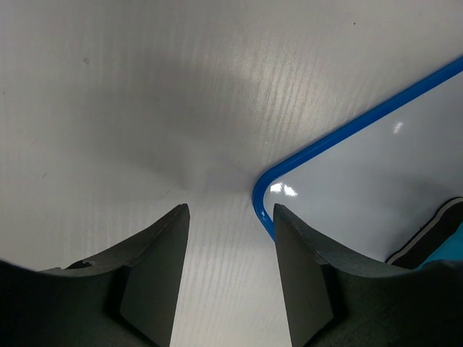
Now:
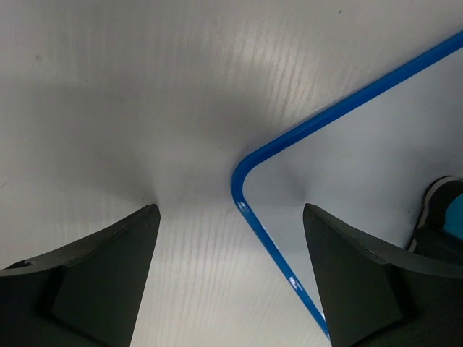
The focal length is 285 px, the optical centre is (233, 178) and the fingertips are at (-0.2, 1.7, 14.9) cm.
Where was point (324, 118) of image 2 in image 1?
[331, 140]
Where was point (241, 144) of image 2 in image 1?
[262, 159]
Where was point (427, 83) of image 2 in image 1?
[427, 108]
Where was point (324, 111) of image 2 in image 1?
[331, 133]
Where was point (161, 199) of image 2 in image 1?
[187, 198]
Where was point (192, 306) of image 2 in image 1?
[208, 300]
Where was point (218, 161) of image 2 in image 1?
[242, 173]
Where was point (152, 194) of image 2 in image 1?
[175, 192]
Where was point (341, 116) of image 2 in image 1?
[346, 137]
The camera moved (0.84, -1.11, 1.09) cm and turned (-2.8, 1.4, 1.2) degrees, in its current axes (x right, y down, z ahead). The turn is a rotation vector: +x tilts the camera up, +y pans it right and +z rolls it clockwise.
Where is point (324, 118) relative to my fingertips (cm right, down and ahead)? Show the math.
Same point in image 1: (331, 140)
Lens distortion: small
Corrected for the turn = (331, 140) rotated by (2.8, -1.4, -1.2) degrees = (323, 124)
Shift in y = 124 - 118 = 6 px, too small to triangulate
Depth ~ 13.6 cm
Right of the camera = (x - centre x) * depth / focal length = (324 - 233) * 13.6 / 285 = 4.3 cm
Down from the camera = (y - centre y) * depth / focal length = (118 - 178) * 13.6 / 285 = -2.9 cm
Offset = (right, down, depth) - fingertips = (4.3, -2.9, 13.6) - (-0.2, 1.7, 14.9) = (4.5, -4.6, -1.3) cm
Would the fingertips close on that exact spot? no
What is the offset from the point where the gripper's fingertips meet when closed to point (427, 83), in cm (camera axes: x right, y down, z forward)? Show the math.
Same point in image 1: (427, 108)
Lens distortion: small
Corrected for the turn = (427, 108) rotated by (2.8, -1.4, -1.2) degrees = (418, 90)
Shift in x = 418 - 427 = -9 px, too small to triangulate
Depth ~ 13.3 cm
Right of the camera ~ 9.2 cm
Down from the camera ~ -4.5 cm
Offset = (right, down, depth) - fingertips = (9.2, -4.5, 13.3) - (-0.2, 1.7, 14.9) = (9.4, -6.2, -1.6) cm
Would the fingertips close on that exact spot? no
